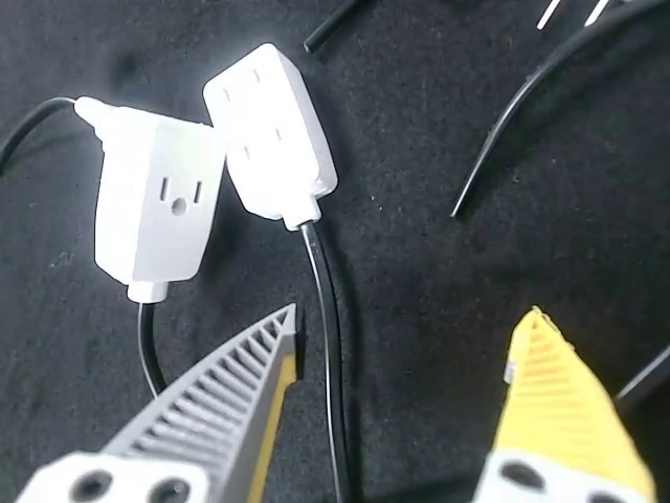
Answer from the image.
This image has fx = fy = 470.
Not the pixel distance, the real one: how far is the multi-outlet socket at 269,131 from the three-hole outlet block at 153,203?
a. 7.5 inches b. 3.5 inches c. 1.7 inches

c. 1.7 inches

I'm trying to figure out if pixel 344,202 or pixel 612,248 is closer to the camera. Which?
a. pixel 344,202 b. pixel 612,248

b. pixel 612,248

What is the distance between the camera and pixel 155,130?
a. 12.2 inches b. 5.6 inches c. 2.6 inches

b. 5.6 inches

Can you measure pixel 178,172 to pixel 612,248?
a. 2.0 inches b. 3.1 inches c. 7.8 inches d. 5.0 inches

d. 5.0 inches

